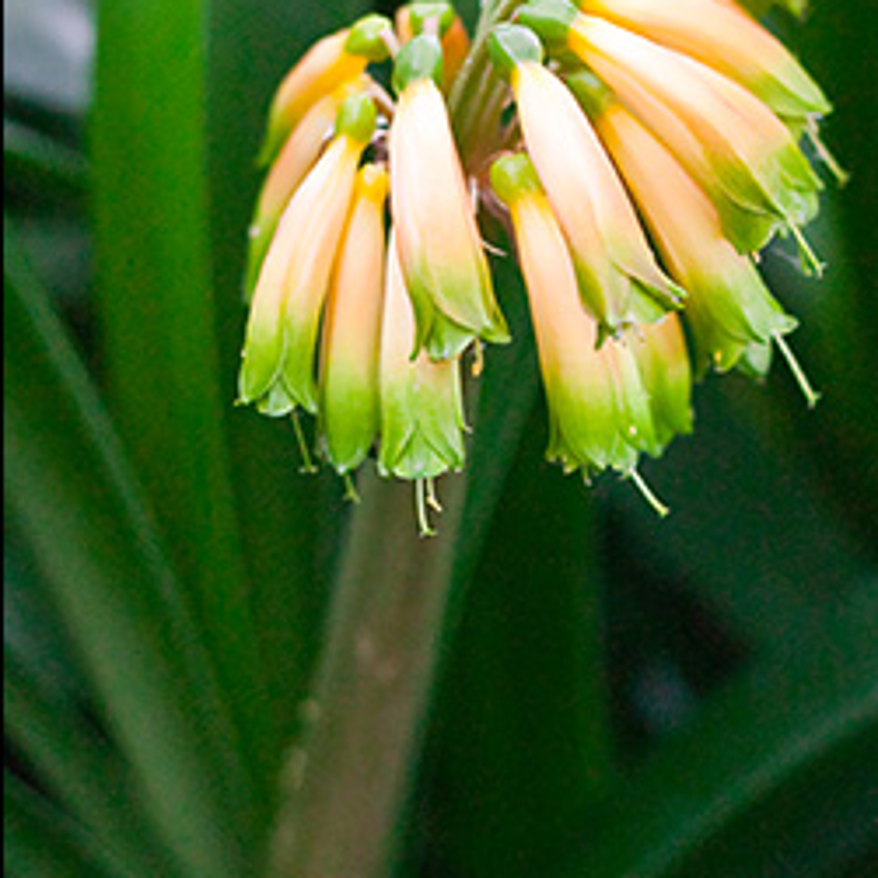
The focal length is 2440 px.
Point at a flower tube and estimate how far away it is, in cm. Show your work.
Location: (302, 274)
Opposite edges: (264, 411), (355, 96)
Size in pixels = sqrt((355 - 264)**2 + (411 - 96)**2) = 328 px
Actual size ~ 3.4 cm
Depth = focal length * actual size / size in pixels = 2440 * 3.4 / 328 = 25.3 cm
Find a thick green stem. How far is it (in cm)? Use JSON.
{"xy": [334, 841], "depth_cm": 31.7}
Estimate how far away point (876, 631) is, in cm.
34.0
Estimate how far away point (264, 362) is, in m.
0.251
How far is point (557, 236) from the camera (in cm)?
24.8
